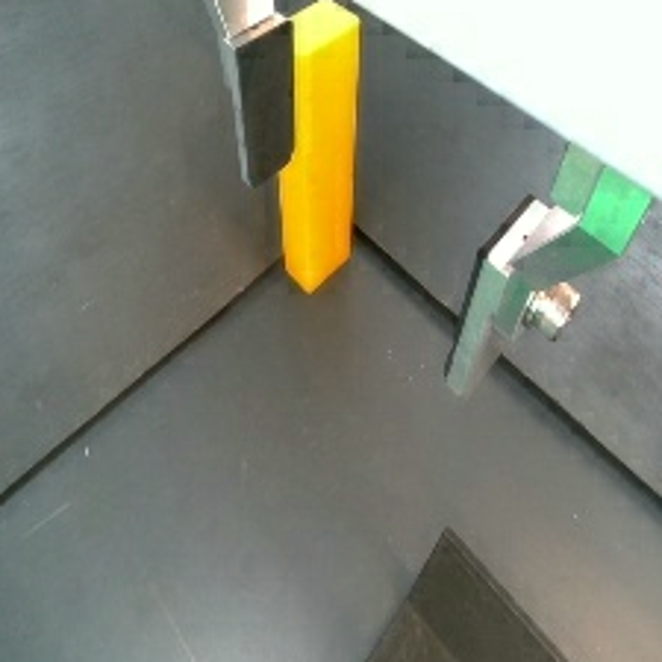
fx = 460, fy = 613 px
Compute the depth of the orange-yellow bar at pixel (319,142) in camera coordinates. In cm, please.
30.4
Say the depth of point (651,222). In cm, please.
29.7
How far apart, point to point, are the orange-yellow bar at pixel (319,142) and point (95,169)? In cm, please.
15.3
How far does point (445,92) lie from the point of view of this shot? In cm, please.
36.8
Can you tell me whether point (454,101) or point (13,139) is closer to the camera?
point (13,139)
